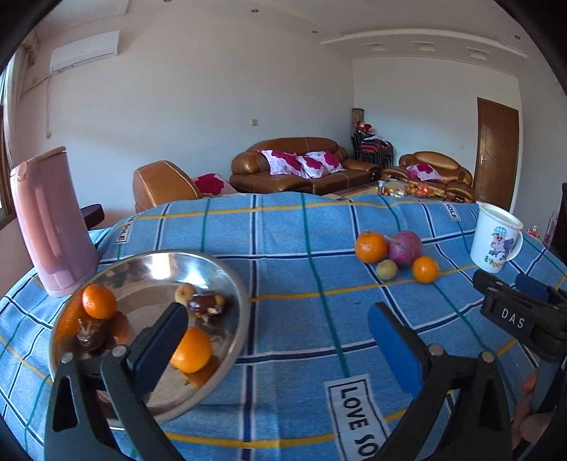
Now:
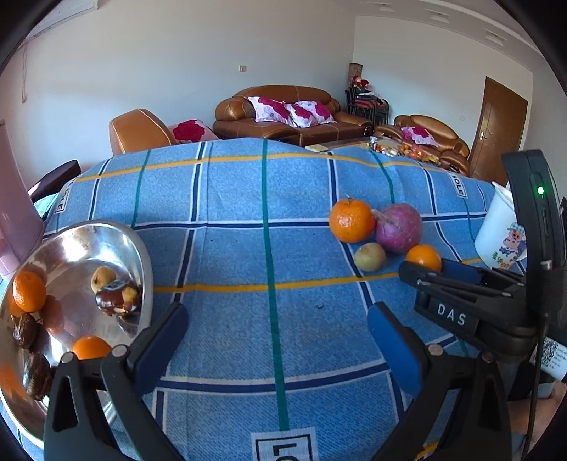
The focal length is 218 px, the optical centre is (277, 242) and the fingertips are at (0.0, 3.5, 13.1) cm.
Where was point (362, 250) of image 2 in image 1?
[381, 265]
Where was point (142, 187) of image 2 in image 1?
[207, 227]
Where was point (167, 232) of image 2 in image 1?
[234, 262]
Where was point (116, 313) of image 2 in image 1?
[206, 314]
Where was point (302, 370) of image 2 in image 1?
[352, 339]
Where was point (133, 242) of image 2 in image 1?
[219, 265]
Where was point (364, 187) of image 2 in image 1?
[377, 223]
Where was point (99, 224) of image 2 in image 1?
[177, 252]
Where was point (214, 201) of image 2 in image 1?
[269, 239]
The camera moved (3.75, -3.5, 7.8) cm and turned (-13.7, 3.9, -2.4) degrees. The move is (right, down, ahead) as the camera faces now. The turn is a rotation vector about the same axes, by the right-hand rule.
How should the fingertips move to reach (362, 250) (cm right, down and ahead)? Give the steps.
Same point in image 1: (381, 265)
Lens distortion: small
With the camera's turn undone = (381, 265) rotated by (13.7, -3.9, 2.4) degrees = (363, 217)
Shift in y = 217 − 250 = -33 px
Pixels from centre = 217 − 242 = -25 px
Depth = (focal length × move down − pixels from centre × move ahead) ÷ shift = (218 × (-3.5) − (-25) × 7.8) ÷ (-33) = (-763 − (-195)) ÷ (-33) = -568 ÷ (-33) = 17.2 cm
Right of the camera ≈ 7.2 cm
Down from the camera ≈ 0.7 cm
From the fingertips = (right, down, depth) − fingertips = (7.2, 0.7, 17.2) − (0.0, 3.5, 13.1) = (7.2, -2.8, 4.1) cm
Between the fingers? no
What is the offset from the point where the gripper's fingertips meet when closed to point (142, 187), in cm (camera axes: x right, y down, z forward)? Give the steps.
Same point in image 1: (207, 227)
Lens distortion: too large to triangulate
Depth by eye ≈ 22.0 cm
Right of the camera ≈ -16.3 cm
Down from the camera ≈ -6.7 cm
From the fingertips = (right, down, depth) − fingertips = (-16.3, -6.7, 22.0) − (0.0, 3.5, 13.1) = (-16.3, -10.2, 8.9) cm
Between the fingers? no
